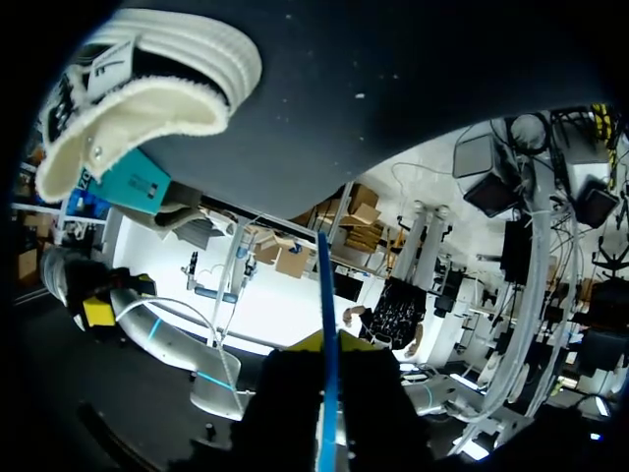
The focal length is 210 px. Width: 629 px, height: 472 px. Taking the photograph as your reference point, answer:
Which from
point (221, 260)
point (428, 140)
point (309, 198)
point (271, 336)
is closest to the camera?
point (428, 140)

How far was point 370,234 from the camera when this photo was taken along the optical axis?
2.985m

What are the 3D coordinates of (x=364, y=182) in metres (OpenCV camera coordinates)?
(0.333, -0.642, 1.830)

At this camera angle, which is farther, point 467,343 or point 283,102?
point 467,343

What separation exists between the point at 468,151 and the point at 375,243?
2363 mm

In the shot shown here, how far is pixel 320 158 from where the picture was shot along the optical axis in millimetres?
205

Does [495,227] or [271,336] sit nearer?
[495,227]

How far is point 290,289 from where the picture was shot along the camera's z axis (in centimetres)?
324.7

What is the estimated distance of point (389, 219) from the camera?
2592 mm

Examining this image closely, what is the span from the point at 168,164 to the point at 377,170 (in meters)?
1.460

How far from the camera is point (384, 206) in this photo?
2226 millimetres

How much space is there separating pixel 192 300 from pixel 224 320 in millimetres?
664

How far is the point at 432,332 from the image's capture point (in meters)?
3.839

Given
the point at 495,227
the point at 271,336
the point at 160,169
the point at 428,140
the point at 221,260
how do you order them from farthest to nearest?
the point at 271,336, the point at 221,260, the point at 495,227, the point at 160,169, the point at 428,140

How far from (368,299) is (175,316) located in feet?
10.923

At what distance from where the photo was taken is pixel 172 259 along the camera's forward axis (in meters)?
2.687

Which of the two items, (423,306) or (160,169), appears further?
(423,306)

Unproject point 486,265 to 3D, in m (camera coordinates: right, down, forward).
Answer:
(2.599, 0.239, 2.645)

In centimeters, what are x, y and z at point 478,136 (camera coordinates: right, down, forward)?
(67.2, -51.6, 63.3)

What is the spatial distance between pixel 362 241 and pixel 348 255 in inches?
19.95

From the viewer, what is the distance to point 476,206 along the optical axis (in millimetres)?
799

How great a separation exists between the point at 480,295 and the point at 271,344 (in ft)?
15.103

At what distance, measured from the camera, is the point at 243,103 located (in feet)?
0.439
